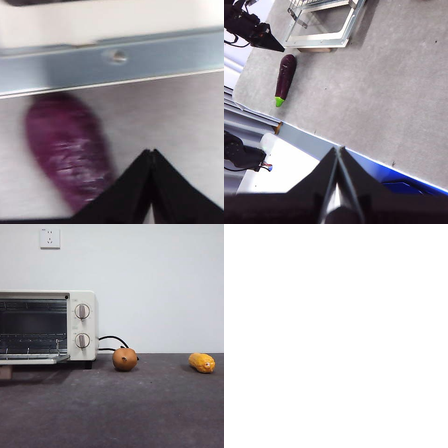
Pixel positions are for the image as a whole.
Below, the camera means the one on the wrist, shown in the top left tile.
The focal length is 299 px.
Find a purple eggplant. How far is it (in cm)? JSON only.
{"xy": [68, 147], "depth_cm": 17.7}
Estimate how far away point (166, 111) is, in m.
0.218
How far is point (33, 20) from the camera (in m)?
0.146
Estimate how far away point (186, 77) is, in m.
0.212
